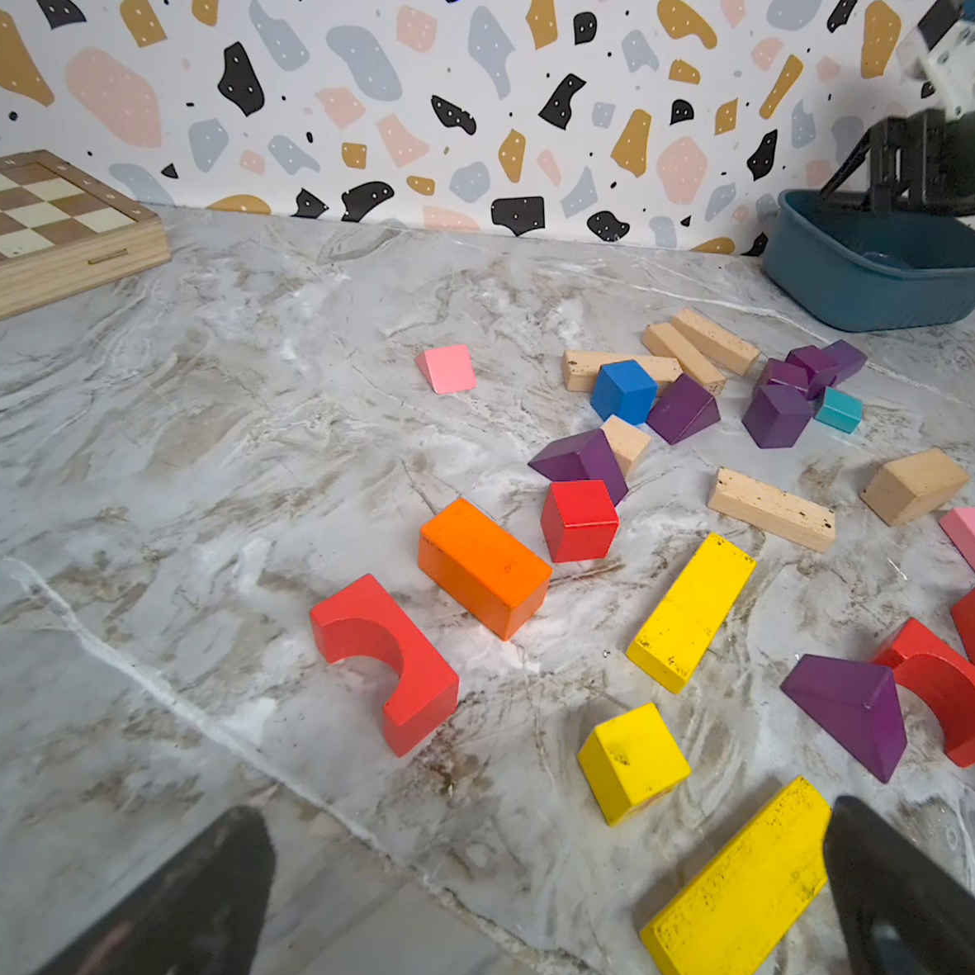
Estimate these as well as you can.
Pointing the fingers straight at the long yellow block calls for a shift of 6 cm to the right and 11 cm down.
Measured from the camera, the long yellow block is 19 cm away.
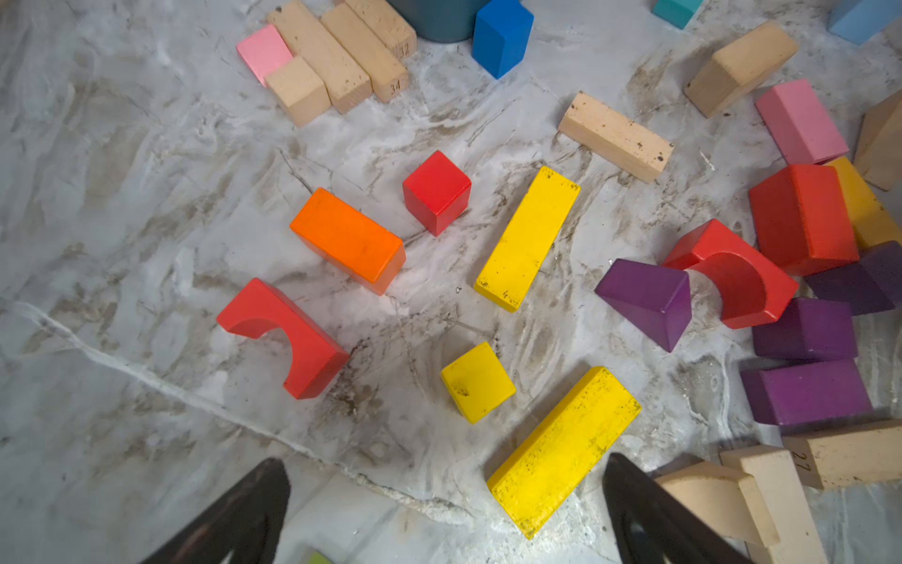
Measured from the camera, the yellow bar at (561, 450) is 16 cm away.
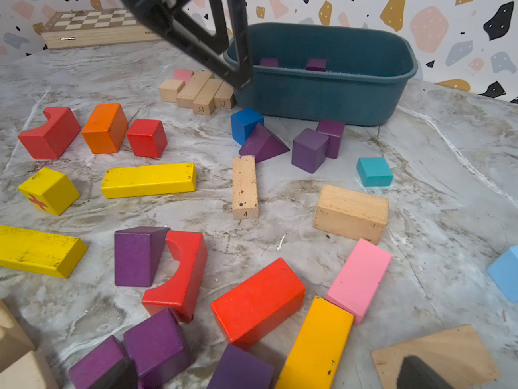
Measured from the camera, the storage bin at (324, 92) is 31 cm away.
